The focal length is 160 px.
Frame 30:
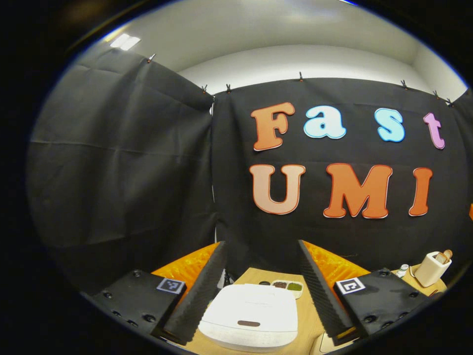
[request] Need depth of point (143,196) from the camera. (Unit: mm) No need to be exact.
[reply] 612
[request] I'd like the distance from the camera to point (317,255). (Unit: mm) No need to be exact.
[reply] 101
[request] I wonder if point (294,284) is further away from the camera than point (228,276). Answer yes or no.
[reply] no
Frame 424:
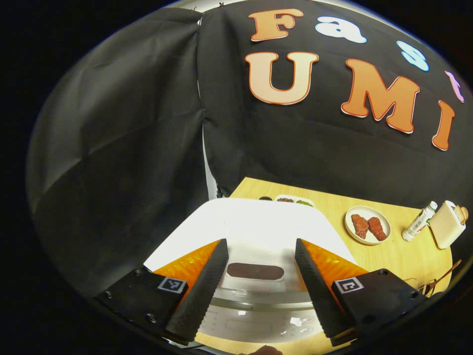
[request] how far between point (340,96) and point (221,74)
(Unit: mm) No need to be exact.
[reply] 600
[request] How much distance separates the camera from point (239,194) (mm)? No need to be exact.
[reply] 658
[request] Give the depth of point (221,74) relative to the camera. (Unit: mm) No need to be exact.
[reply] 672
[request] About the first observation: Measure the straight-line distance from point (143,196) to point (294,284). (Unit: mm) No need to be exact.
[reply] 850
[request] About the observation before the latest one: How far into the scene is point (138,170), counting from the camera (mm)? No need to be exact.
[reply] 600
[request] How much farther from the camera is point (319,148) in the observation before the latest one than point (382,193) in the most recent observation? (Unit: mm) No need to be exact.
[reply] 251
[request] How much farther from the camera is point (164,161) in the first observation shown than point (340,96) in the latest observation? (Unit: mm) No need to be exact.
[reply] 321
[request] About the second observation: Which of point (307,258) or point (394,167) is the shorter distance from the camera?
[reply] point (307,258)
